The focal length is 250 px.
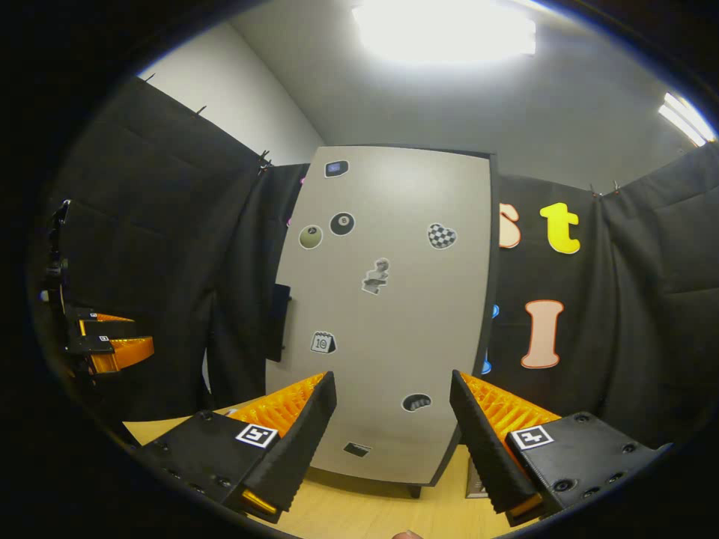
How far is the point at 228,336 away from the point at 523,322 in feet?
2.567

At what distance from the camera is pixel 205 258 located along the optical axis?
2.178ft

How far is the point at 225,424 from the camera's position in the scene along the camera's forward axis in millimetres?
65

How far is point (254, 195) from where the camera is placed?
28.25 inches

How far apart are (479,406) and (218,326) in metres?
0.774

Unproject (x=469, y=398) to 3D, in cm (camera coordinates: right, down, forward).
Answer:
(5.4, 7.7, 9.6)

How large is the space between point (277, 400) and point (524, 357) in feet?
1.359

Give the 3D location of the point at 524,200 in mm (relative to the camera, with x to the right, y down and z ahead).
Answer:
(313, -158, 360)

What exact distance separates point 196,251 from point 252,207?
249 millimetres

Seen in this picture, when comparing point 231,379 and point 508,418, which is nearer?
point 508,418

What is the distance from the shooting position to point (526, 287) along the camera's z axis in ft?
1.125

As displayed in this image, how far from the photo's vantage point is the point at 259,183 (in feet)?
2.379

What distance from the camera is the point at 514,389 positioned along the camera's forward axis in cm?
31.5

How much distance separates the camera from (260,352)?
62.6 centimetres

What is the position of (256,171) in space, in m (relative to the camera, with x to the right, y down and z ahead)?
(-0.405, -0.419, 0.773)

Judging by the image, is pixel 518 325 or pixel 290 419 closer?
pixel 290 419

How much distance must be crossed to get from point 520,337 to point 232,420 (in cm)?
43.6

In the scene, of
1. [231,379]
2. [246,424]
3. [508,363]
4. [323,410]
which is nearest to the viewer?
[246,424]

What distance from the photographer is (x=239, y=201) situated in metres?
0.727

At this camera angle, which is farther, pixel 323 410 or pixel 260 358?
pixel 260 358

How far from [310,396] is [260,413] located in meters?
0.031

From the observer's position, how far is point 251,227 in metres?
0.699

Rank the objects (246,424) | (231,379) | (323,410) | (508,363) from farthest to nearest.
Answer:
(231,379), (508,363), (323,410), (246,424)
